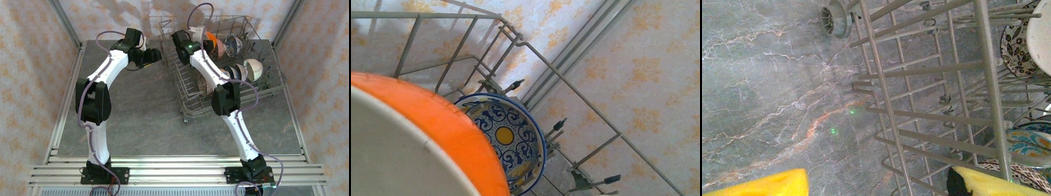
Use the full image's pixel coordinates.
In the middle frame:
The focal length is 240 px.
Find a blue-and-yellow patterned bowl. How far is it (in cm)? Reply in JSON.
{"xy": [504, 137], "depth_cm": 29.7}
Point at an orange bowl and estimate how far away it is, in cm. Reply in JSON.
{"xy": [450, 128], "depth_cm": 7.2}
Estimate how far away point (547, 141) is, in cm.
34.9
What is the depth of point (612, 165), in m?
0.505
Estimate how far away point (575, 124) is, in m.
0.545
